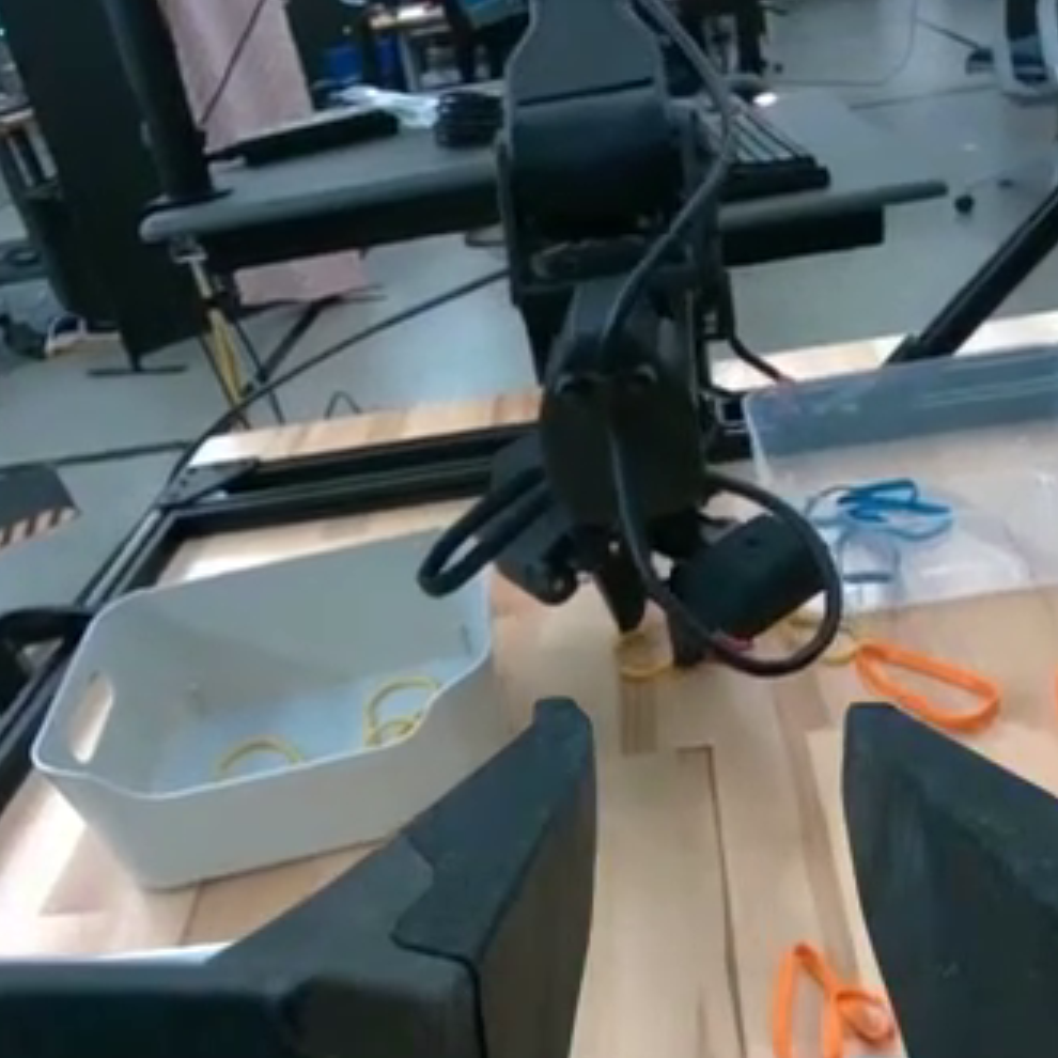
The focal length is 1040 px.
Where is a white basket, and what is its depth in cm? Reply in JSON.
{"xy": [238, 655], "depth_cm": 54.7}
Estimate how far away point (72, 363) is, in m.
3.997
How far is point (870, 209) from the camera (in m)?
1.020
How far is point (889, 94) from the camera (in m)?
4.433
